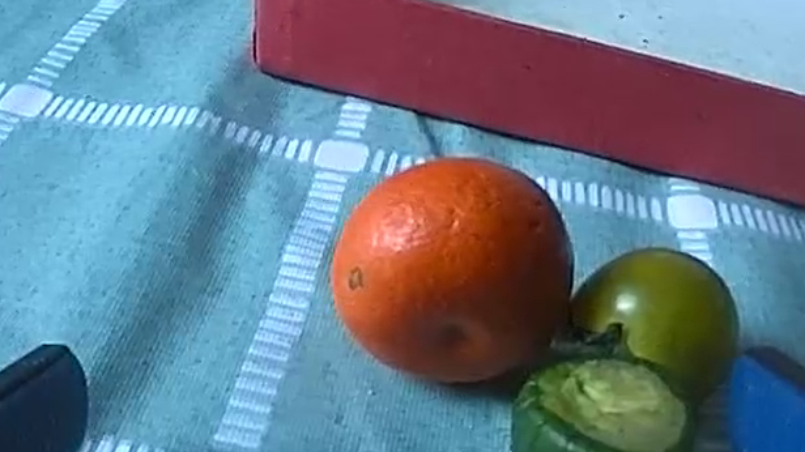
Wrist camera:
Operator: Set the gripper width for the orange: how wide is it?
Robot: The physical width of the orange comes out to 4.3 cm.
Operator: What depth does the camera see the shallow red box at?
Robot: The z-distance from the camera to the shallow red box is 33.4 cm.
Operator: Give me the depth of the green tomato @ (673,314).
Robot: Along the camera's viewing axis, the green tomato @ (673,314) is 16.9 cm out.
